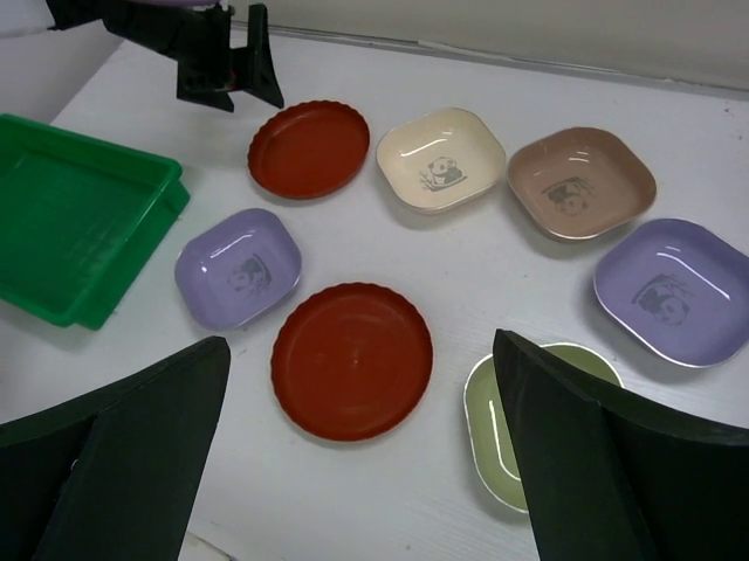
Operator: In terms of depth, which comes first from the camera: the tan-pink plate at (578, 180) or the lavender plate at (672, 283)?
Robot: lavender plate
Operator: In terms of depth, which comes first from the camera: the olive green plate at (493, 452) or the green plastic bin at (89, 205)?
Robot: olive green plate
Operator: Quick one: is the tan-pink plate at (578, 180) under 4 inches wide?
Robot: nope
